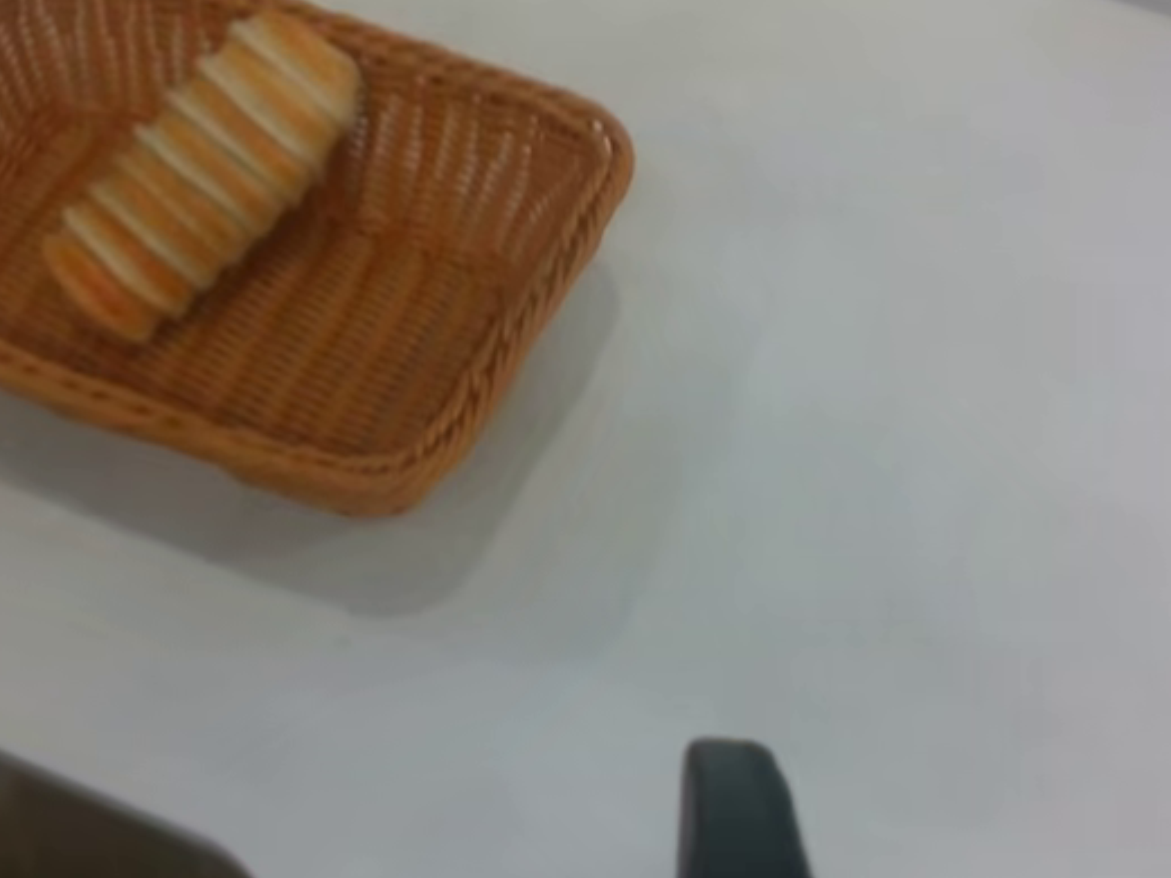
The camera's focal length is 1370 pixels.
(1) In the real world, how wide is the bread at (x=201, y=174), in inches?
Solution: About 2.4 inches.
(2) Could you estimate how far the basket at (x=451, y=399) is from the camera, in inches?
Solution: It's roughly 17.5 inches from the lens.
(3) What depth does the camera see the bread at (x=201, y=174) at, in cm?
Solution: The bread at (x=201, y=174) sits about 52.4 centimeters away.
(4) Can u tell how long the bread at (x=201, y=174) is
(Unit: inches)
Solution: Approximately 5.5 inches.
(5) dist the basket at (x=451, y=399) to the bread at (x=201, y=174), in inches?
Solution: About 6.1 inches apart.
